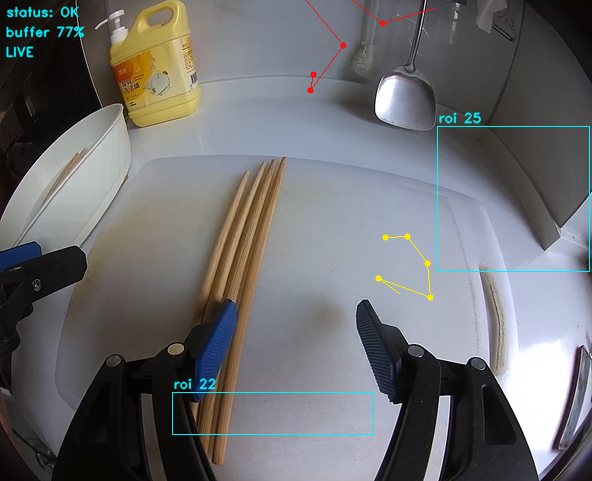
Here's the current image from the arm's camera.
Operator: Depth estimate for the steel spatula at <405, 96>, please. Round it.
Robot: 0.23m or so.
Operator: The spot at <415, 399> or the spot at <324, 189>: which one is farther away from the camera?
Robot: I think the spot at <324, 189>.
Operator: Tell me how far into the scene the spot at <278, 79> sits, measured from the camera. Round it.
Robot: I'd estimate 0.29m.
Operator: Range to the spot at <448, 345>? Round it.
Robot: About 0.12m from the camera.
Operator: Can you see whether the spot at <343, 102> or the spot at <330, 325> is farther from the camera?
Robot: I think the spot at <343, 102>.
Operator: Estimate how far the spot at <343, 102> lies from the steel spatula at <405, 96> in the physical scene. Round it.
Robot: Looks like 0.11m.
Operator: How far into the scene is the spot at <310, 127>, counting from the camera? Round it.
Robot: I'd estimate 0.26m.
